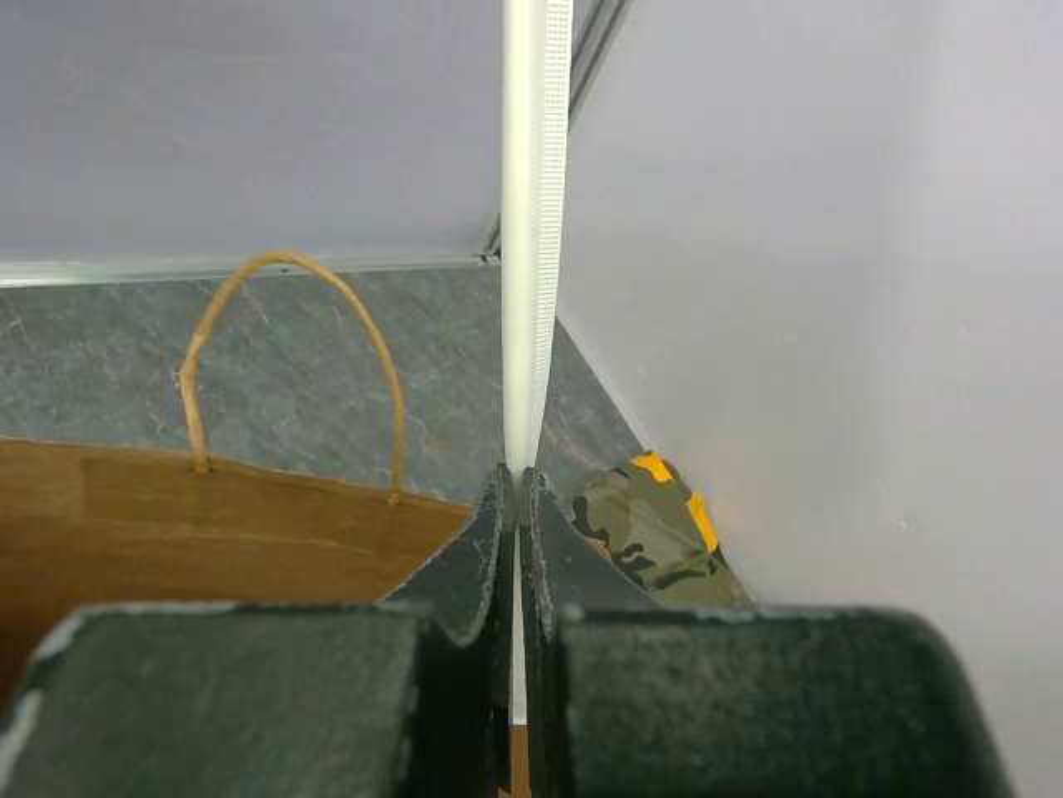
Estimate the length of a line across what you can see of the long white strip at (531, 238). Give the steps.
Real size ~ 1.1 cm
Opposite edges: (501, 238), (560, 239)
Apparent size = sqrt((560 - 501)**2 + (239 - 238)**2) = 59 px
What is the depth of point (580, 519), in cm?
63.0
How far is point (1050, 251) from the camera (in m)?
0.46
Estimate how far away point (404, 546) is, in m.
0.29
